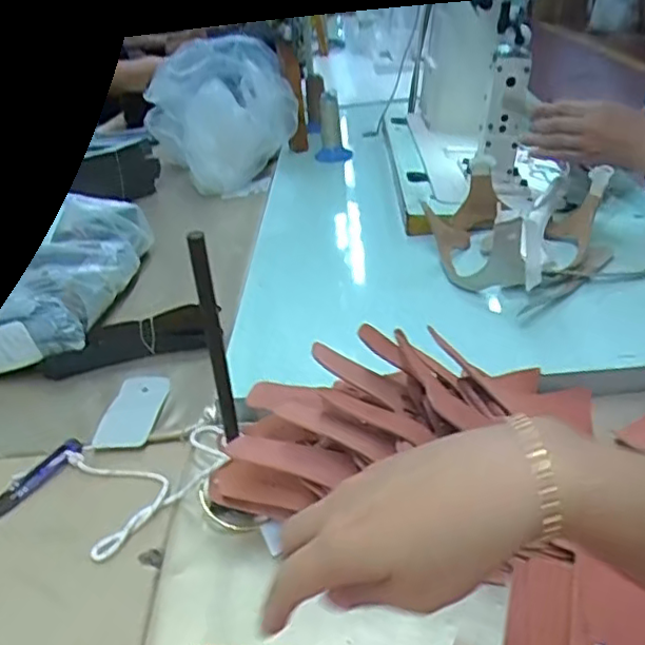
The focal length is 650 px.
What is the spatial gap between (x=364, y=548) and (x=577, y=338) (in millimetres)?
419

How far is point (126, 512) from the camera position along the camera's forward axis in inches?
20.52

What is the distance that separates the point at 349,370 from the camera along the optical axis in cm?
48.7

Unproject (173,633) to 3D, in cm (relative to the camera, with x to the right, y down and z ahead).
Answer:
(-9.8, 20.5, 43.1)

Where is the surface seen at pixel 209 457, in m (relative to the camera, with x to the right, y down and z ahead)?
(-0.096, 0.114, 0.554)

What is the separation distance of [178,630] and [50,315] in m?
0.387

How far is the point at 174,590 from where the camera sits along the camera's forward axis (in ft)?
1.502

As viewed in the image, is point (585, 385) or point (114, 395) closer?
point (585, 385)

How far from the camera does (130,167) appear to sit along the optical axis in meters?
1.142

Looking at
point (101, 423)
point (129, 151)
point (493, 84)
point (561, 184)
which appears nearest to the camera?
point (101, 423)

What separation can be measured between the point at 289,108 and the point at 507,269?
63.4 centimetres

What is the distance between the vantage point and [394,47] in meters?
1.786

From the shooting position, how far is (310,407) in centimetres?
46.9

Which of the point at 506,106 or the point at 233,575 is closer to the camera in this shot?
the point at 233,575

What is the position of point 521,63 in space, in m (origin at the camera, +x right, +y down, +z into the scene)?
(0.251, -0.327, 0.827)

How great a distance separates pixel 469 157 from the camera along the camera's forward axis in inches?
37.87

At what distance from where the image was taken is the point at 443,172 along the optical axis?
3.132 feet

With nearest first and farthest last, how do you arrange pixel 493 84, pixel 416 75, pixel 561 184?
pixel 561 184 < pixel 493 84 < pixel 416 75

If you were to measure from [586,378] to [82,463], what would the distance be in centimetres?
45.1

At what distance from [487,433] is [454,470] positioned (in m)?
0.025

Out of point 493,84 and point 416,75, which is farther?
point 416,75

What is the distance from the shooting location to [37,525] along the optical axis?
1.728 ft

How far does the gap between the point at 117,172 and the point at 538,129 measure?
0.697 meters
